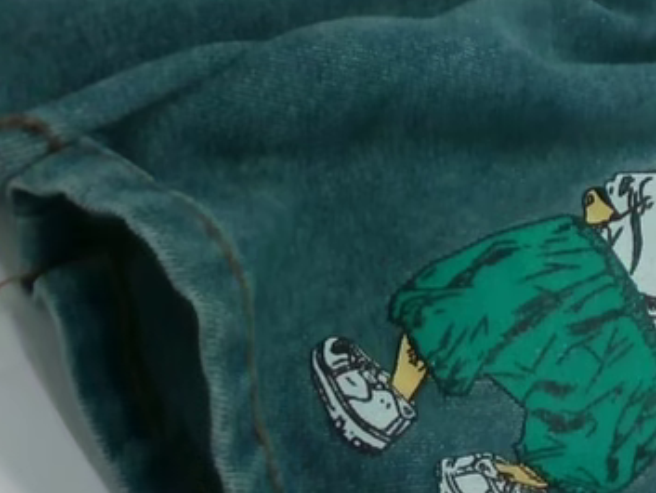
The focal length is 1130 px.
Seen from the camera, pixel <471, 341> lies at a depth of twenty-three centimetres.
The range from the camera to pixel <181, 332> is twenty centimetres.
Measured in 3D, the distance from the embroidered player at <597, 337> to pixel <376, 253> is five centimetres.
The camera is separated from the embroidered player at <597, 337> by twenty-four centimetres.
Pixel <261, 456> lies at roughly twenty centimetres from the camera.
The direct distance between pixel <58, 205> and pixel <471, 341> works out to nine centimetres.
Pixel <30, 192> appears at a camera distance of nineteen centimetres.
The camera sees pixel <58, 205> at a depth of twenty centimetres.
